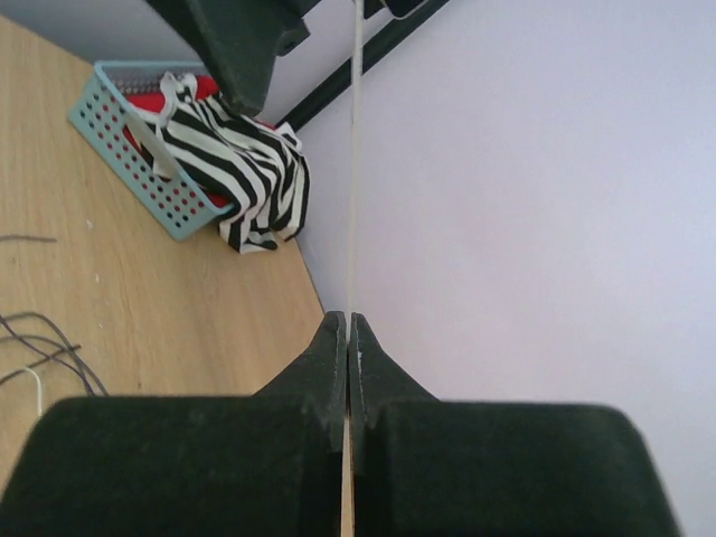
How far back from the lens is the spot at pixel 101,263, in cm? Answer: about 44 cm
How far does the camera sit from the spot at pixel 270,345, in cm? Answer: about 59 cm
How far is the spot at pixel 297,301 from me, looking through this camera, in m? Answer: about 0.70 m
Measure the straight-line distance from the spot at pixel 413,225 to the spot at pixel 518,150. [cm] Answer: about 20 cm
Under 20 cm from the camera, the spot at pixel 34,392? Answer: no
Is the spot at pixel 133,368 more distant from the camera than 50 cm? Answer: no
